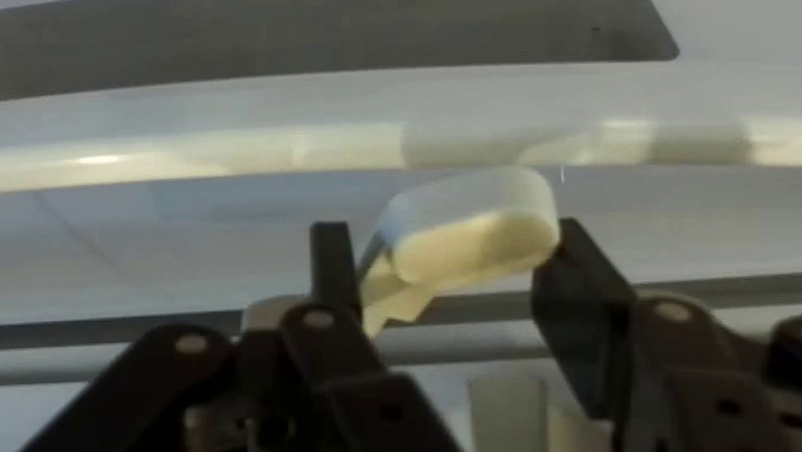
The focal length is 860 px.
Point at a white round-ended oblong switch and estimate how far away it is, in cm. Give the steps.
Position in the image: (472, 225)
Edge pixels: (426, 186), (469, 286)
Apparent size = √((469 - 426)² + (286 - 186)²) = 109 px
Real size ≈ 2.1 cm
Depth = focal length × real size / apparent size = 860 × 2.1 / 109 = 16.6 cm
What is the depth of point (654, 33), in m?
0.317
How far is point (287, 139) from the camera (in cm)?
20.7
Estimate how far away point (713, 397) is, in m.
0.099
